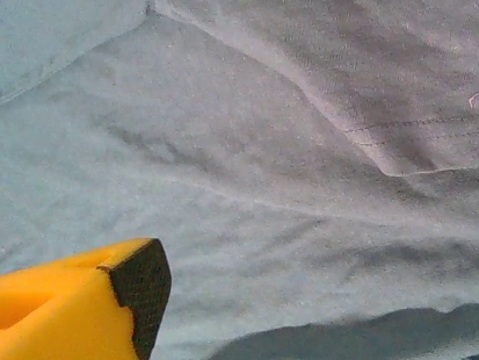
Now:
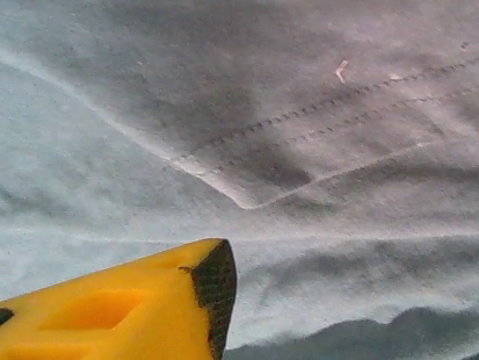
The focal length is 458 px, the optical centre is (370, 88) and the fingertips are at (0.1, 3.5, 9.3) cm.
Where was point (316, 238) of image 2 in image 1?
[408, 228]
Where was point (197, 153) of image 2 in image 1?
[370, 129]
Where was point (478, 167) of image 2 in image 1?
out of view
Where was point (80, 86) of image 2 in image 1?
[306, 70]
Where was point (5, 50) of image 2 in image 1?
[260, 39]
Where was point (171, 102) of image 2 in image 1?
[361, 94]
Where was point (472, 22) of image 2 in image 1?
out of view
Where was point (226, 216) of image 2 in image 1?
[352, 192]
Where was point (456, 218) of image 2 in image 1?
out of view
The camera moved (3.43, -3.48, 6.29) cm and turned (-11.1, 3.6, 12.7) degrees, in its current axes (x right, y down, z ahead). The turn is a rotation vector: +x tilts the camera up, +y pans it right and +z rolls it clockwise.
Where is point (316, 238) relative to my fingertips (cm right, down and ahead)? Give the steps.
Same point in image 1: (408, 228)
Lens distortion: small
Corrected for the turn = (408, 228) rotated by (11.1, -3.6, -12.7) degrees = (397, 128)
Disparity in y = 128 − 238 = -110 px
Pixels from centre = 128 − 88 = 40 px
Depth = (focal length × move down − pixels from centre × move ahead) ÷ disparity = (458 × (-3.48) − 40 × 6.29) ÷ (-110) = (-1593.84 − 251.6) ÷ (-110) = -1845.44 ÷ (-110) = 16.8 cm
Right of the camera = (x − centre x) × depth ÷ focal length = (316 − 370) × 16.8 ÷ 458 = -2.0 cm
Down from the camera = (y − centre y) × depth ÷ focal length = (238 − 88) × 16.8 ÷ 458 = 5.5 cm
Offset = (right, down, depth) − fingertips = (-2.0, 5.5, 16.8) − (0.1, 3.5, 9.3) = (-2.1, 2.0, 7.5) cm
If I closed now, would that point be between the fingertips? no
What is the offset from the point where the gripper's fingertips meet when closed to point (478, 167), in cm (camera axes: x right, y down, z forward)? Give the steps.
Same point in image 1: out of view, so can't triangulate
Estimated depth ≈ 12.9 cm
Right of the camera = (x − centre x) × depth ÷ focal length = (478 − 370) × 12.9 ÷ 458 = 3.0 cm
Down from the camera = (y − centre y) × depth ÷ focal length = (167 − 88) × 12.9 ÷ 458 = 2.2 cm
Offset = (right, down, depth) − fingertips = (3.0, 2.2, 12.9) − (0.1, 3.5, 9.3) = (2.9, -1.3, 3.6) cm
If I closed now, would that point be between the fingertips? no
